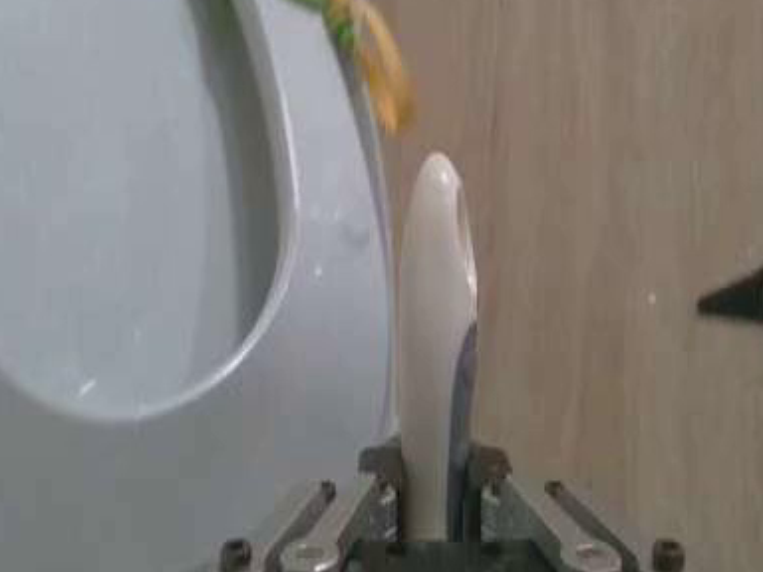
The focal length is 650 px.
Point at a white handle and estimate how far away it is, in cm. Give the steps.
Pixel: (436, 300)
Opposite edges: (398, 346), (473, 346)
Size in the image = 473 - 398 = 75 px
Real size ≈ 2.1 cm
Depth = focal length · real size / size in the image = 650 · 2.1 / 75 = 18.2 cm
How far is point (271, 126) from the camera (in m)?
0.40
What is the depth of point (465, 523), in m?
0.17
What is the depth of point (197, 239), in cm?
40.0
